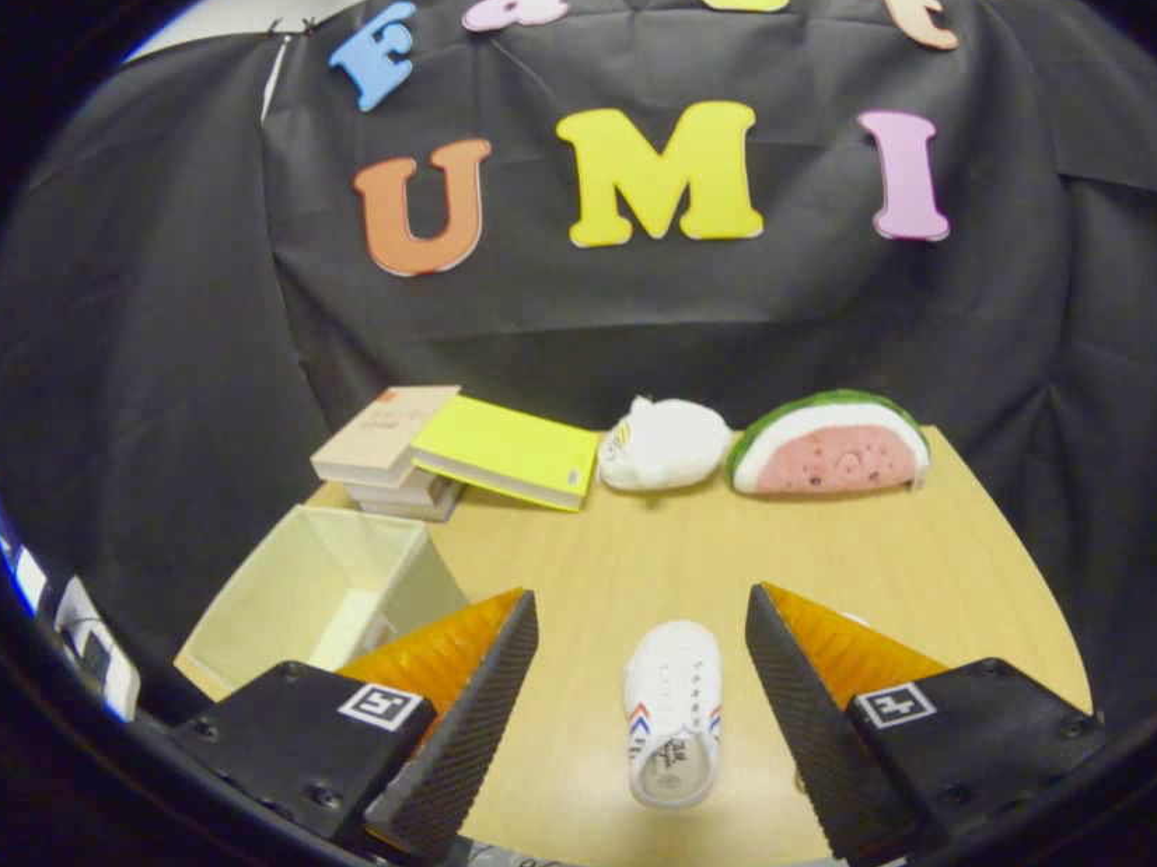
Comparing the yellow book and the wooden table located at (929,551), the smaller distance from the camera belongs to the wooden table.
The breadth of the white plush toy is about 18.1 centimetres.
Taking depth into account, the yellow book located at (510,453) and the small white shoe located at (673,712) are 47.1 centimetres apart.
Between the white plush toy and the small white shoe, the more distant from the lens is the white plush toy.
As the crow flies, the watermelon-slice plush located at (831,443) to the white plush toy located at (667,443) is 22.3 centimetres.
